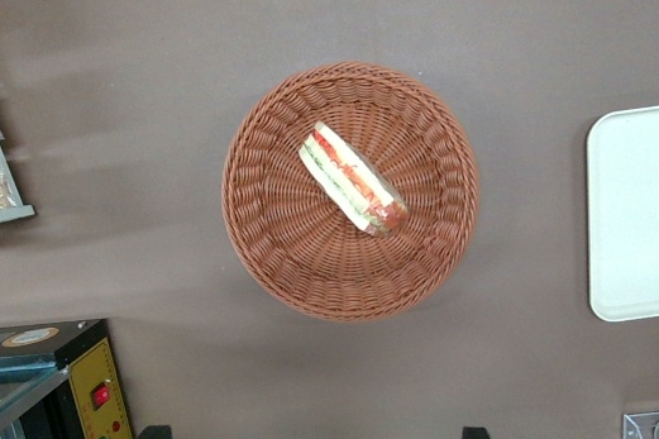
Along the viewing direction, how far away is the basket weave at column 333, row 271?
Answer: 62.5 centimeters
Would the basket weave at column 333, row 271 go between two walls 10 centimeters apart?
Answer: no
